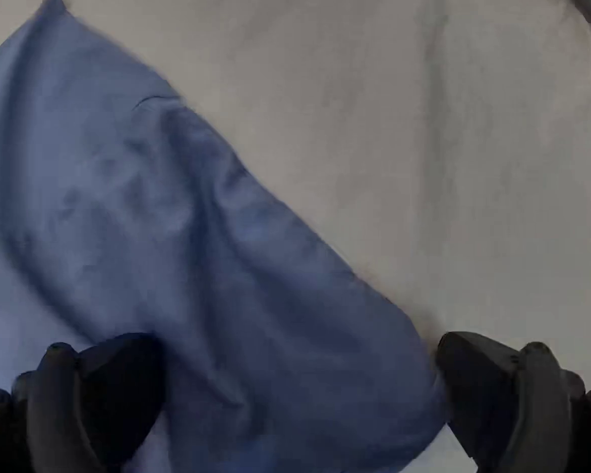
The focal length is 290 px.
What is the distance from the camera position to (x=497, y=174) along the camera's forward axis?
0.325ft

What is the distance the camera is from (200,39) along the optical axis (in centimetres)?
10.4

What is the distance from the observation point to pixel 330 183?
9.8 centimetres

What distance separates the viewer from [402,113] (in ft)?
0.336

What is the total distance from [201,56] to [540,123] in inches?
6.99

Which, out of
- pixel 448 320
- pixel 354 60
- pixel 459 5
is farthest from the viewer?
pixel 459 5

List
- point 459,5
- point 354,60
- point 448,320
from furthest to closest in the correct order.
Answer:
point 459,5, point 354,60, point 448,320

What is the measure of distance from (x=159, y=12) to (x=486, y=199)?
17.6 centimetres

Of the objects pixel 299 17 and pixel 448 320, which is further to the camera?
pixel 299 17

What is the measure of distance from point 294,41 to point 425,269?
0.108 meters

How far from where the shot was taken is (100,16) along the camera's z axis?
10.4 centimetres

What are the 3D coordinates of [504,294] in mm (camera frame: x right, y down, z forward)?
(77, 24, 88)

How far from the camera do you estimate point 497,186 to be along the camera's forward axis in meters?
0.098

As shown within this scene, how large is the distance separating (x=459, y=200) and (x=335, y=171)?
48mm

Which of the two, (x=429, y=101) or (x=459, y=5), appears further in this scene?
(x=459, y=5)

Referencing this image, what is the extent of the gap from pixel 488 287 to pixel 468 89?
9.1cm

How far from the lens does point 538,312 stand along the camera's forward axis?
8.7 cm

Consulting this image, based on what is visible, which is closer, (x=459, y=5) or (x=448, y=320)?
(x=448, y=320)

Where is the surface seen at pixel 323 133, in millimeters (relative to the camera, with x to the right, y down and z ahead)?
(10, -38, 101)

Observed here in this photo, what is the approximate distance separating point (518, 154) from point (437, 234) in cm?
6.6

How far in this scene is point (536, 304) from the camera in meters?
0.088

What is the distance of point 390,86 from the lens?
0.105 meters

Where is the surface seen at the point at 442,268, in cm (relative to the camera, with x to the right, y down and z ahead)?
(5.0, 1.1, 8.9)
